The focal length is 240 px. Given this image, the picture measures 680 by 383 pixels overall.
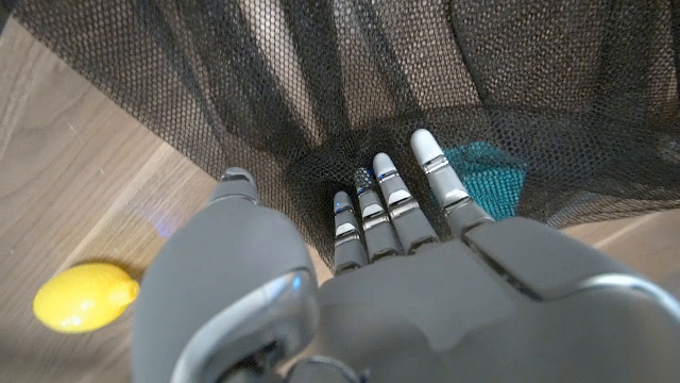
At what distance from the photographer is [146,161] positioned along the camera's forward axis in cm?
18.8

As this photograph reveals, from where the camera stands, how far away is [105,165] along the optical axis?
0.186 m
